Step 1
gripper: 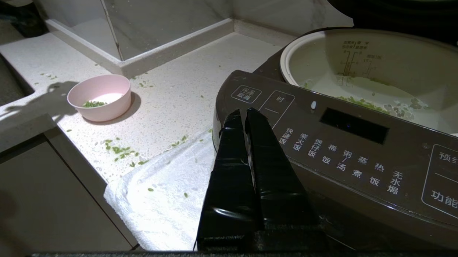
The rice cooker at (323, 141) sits 15.7 centimeters from the camera.
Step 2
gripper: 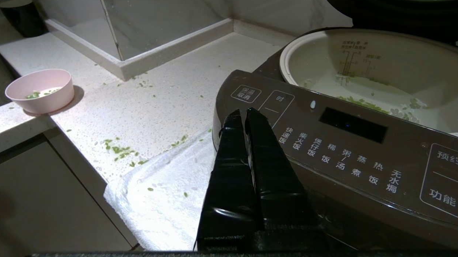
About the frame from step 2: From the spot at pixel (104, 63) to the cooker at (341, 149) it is 62.7 centimeters.
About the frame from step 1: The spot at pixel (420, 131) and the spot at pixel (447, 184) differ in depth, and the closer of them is the spot at pixel (447, 184).
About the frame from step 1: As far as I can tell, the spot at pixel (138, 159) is 39.4 centimeters from the camera.
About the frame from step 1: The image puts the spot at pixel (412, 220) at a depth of 12.1 centimeters.
